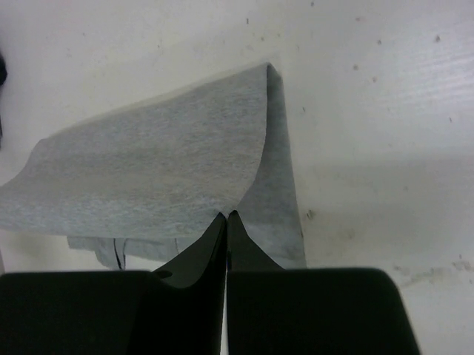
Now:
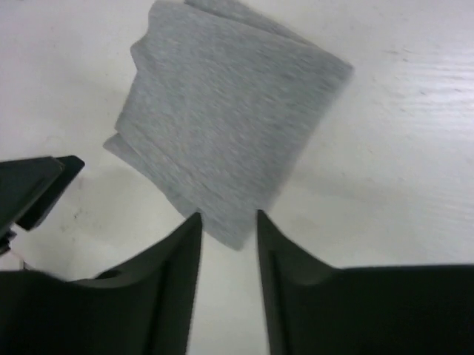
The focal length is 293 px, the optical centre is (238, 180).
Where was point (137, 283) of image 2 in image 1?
on the gripper
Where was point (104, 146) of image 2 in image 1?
[68, 245]
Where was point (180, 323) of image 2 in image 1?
on the gripper
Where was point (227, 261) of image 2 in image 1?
hidden
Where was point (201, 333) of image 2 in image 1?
out of view
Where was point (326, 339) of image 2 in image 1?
on the gripper
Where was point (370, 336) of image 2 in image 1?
on the gripper
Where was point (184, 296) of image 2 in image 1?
on the gripper
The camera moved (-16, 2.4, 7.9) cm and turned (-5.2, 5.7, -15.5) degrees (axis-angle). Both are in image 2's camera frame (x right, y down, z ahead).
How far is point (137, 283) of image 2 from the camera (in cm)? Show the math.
Same point in image 1: it moves with the camera, so can't triangulate
Depth by eye ≈ 6.3 cm
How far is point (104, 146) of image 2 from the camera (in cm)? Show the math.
Same point in image 1: (68, 245)
Lens distortion: small
Without the rotation = (68, 245) rotated by (5.2, -5.7, 15.5) degrees = (20, 167)
Disparity in x = 20 - 104 = -84 px
Pixels from centre = 20 - 238 = -218 px
Depth = (focal length * move right - pixels from centre * move ahead) / disparity = (293 * (-16) - (-218) * 7.9) / (-84) = (-4688 - (-1722.2)) / (-84) = -2965.8 / (-84) = 35.3 cm
